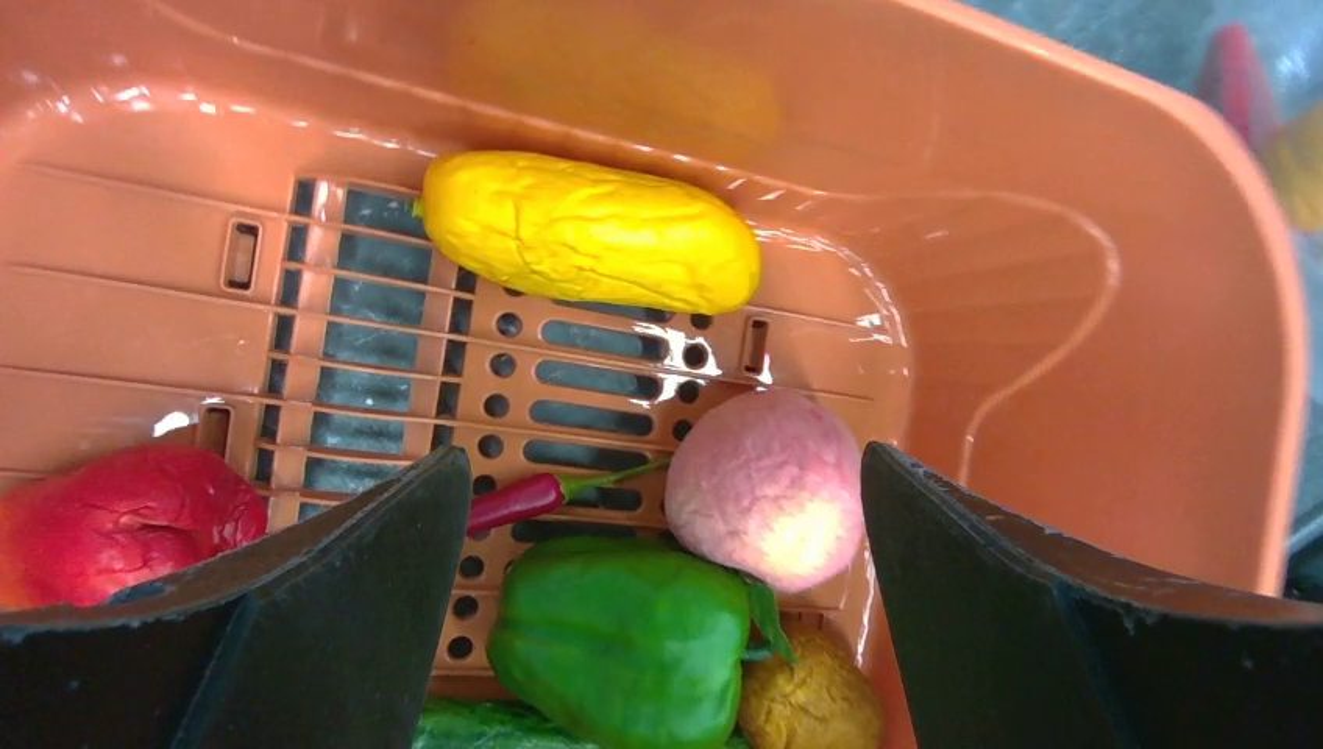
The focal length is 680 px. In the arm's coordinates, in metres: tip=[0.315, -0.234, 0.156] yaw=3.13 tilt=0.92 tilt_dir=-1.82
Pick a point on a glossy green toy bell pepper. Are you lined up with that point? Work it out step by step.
Glossy green toy bell pepper: at (618, 643)
Spot straight below the gripper: (572, 422)
Error right in the image ~ 0.005 m
Error up in the image ~ -0.066 m
Image right, in the arm's axes = (cos(yaw), sin(yaw)) = (cos(3.13), sin(3.13)) = (-1.000, 0.012)
Image up, in the arm's axes = (-sin(yaw), cos(yaw)) = (-0.012, -1.000)
Move = error right * image right + error up * image up = 0.005 * (-1.000, 0.012) + (-0.066) * (-0.012, -1.000) = (-0.004, 0.066) m
Target = tip + move = (0.315, -0.234) + (-0.004, 0.066) = (0.311, -0.168) m
Distance to move = sqrt((-0.004)**2 + 0.066**2) = 0.066 m
Lined up (within 0.02 m)? 0.066 >= 0.02, so no
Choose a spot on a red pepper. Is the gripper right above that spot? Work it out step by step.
Red pepper: at (535, 495)
Spot straight below the gripper: (572, 422)
Error right in the image ~ -0.017 m
Error up in the image ~ -0.026 m
Image right, in the arm's axes = (cos(yaw), sin(yaw)) = (cos(3.13), sin(3.13)) = (-1.000, 0.012)
Image up, in the arm's axes = (-sin(yaw), cos(yaw)) = (-0.012, -1.000)
Move = error right * image right + error up * image up = -0.017 * (-1.000, 0.012) + (-0.026) * (-0.012, -1.000) = (0.017, 0.026) m
Target = tip + move = (0.315, -0.234) + (0.017, 0.026) = (0.332, -0.208) m
Distance to move = sqrt(0.017**2 + 0.026**2) = 0.031 m
Lined up (within 0.02 m)? 0.031 >= 0.02, so no
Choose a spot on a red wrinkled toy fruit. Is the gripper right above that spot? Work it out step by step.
Red wrinkled toy fruit: at (108, 526)
Spot straight below the gripper: (572, 422)
Error right in the image ~ -0.131 m
Error up in the image ~ -0.021 m
Image right, in the arm's axes = (cos(yaw), sin(yaw)) = (cos(3.13), sin(3.13)) = (-1.000, 0.012)
Image up, in the arm's axes = (-sin(yaw), cos(yaw)) = (-0.012, -1.000)
Move = error right * image right + error up * image up = -0.131 * (-1.000, 0.012) + (-0.021) * (-0.012, -1.000) = (0.131, 0.019) m
Target = tip + move = (0.315, -0.234) + (0.131, 0.019) = (0.446, -0.215) m
Distance to move = sqrt(0.131**2 + 0.019**2) = 0.132 m
Lined up (within 0.02 m)? 0.132 >= 0.02, so no
